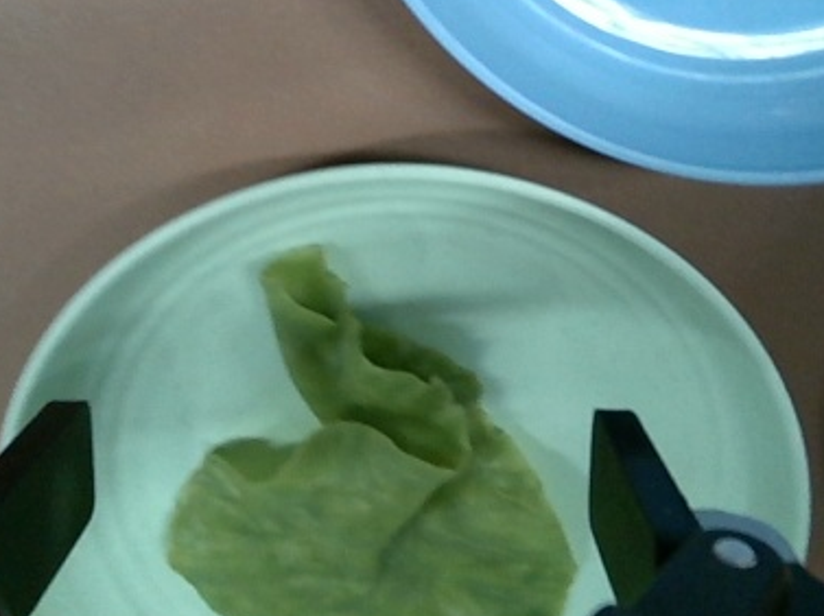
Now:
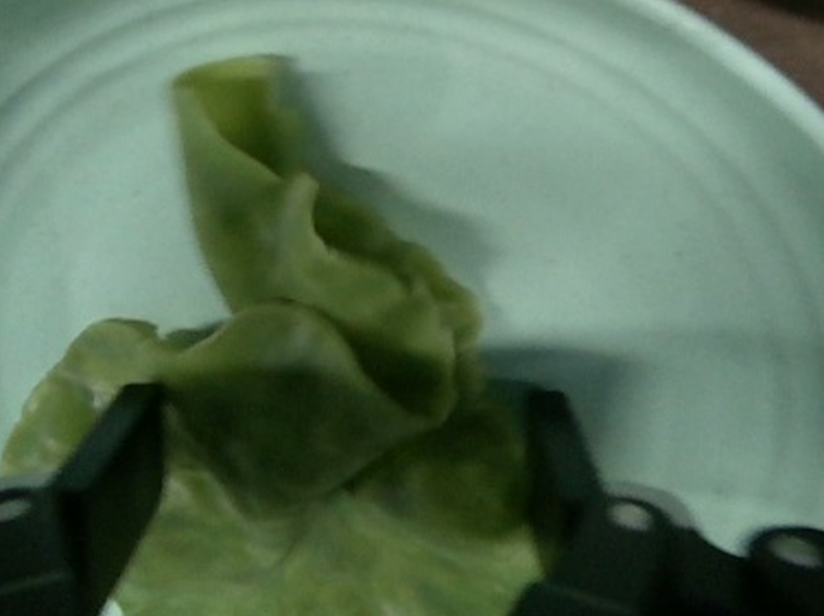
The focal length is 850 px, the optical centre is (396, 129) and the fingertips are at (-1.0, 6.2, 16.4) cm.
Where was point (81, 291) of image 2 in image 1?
[201, 422]
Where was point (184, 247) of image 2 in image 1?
[273, 376]
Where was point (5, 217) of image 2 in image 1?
[144, 382]
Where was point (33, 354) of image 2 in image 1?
[170, 475]
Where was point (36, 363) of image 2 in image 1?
[172, 481]
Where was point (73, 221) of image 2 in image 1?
[191, 374]
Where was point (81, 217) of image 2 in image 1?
[197, 370]
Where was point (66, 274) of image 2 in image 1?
[189, 411]
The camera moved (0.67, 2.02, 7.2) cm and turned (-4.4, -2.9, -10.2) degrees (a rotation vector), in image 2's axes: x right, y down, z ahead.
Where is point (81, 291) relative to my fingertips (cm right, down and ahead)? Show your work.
Match in image 1: (201, 422)
Lens distortion: small
With the camera's turn undone = (201, 422) rotated by (4.4, 2.9, 10.2) degrees = (208, 314)
Shift in x = 208 - 81 = 127 px
Pixels from centre = 208 - 396 = -188 px
Depth = (focal length * move right - pixels from centre * move ahead) / shift = (850 * 0.67 - (-188) * 7.2) / 127 = (569.5 - (-1353.6)) / 127 = 1923.1 / 127 = 15.1 cm
Right of the camera = (x - centre x) * depth / focal length = (81 - 396) * 15.1 / 850 = -5.6 cm
Down from the camera = (y - centre y) * depth / focal length = (291 - 129) * 15.1 / 850 = 2.9 cm
From the fingertips = (right, down, depth) - fingertips = (-5.6, 2.9, 15.1) - (-1.0, 6.2, 16.4) = (-4.6, -3.3, -1.3) cm
Between the fingers? no
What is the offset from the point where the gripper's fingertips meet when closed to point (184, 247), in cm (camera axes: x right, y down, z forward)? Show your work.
Match in image 1: (273, 376)
Lens distortion: small
With the camera's turn undone = (273, 376) rotated by (4.4, 2.9, 10.2) degrees = (283, 284)
Shift in x = 283 - 184 = 99 px
Pixels from centre = 283 - 396 = -113 px
Depth = (focal length * move right - pixels from centre * move ahead) / shift = (850 * 0.67 - (-113) * 7.2) / 99 = (569.5 - (-813.6)) / 99 = 1383.1 / 99 = 14.0 cm
Right of the camera = (x - centre x) * depth / focal length = (184 - 396) * 14.0 / 850 = -3.5 cm
Down from the camera = (y - centre y) * depth / focal length = (247 - 129) * 14.0 / 850 = 1.9 cm
From the fingertips = (right, down, depth) - fingertips = (-3.5, 1.9, 14.0) - (-1.0, 6.2, 16.4) = (-2.5, -4.3, -2.4) cm
Between the fingers? no
